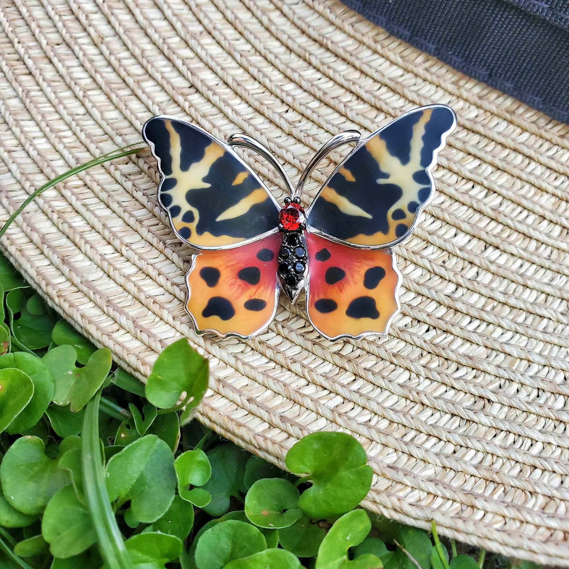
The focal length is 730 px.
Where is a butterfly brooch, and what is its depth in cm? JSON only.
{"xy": [294, 232], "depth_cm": 12.9}
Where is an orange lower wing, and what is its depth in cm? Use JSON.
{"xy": [350, 289], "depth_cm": 13.2}
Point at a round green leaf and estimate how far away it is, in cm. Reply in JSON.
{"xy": [330, 472], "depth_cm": 12.2}
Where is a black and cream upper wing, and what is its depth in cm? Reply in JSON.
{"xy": [384, 181], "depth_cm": 12.8}
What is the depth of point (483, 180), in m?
0.140
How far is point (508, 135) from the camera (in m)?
0.140
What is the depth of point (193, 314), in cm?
13.1
